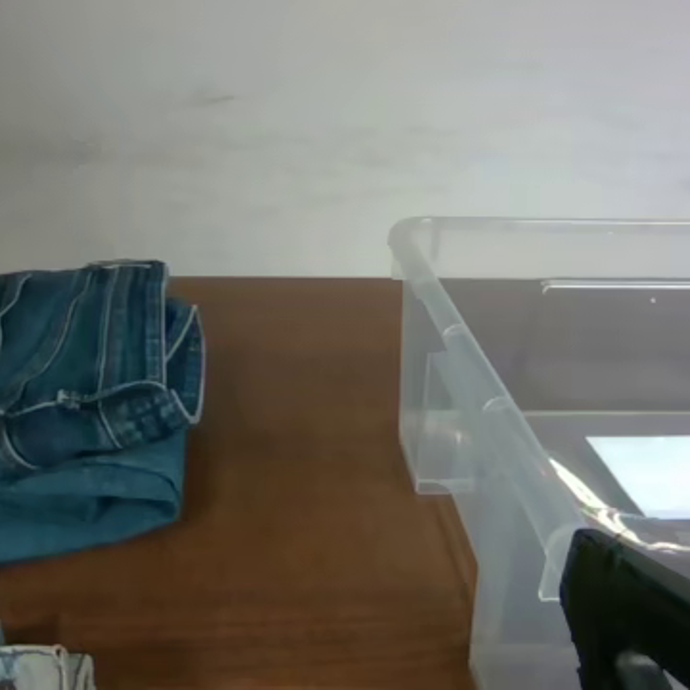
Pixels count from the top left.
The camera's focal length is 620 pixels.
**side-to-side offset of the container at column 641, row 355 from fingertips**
241 millimetres to the right

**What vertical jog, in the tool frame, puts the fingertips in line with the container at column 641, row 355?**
109 millimetres down

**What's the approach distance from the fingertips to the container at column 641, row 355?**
286 millimetres

